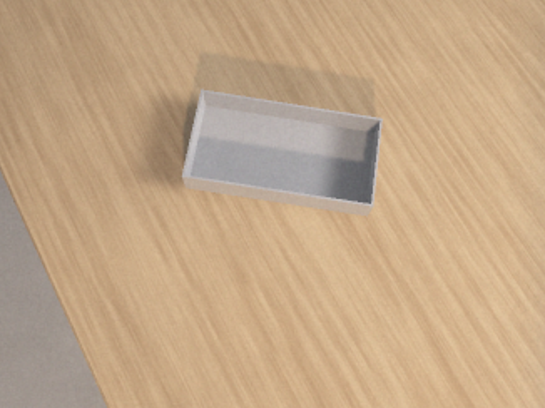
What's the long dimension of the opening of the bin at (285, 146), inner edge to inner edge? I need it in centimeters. 12.5
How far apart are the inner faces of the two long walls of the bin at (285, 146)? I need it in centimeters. 6.3
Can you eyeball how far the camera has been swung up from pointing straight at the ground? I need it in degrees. 19
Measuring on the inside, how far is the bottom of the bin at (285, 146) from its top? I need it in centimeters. 2.0
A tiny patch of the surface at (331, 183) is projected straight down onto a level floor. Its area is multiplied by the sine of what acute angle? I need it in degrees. 90
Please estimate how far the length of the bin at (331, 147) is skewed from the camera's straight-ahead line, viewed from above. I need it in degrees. 85
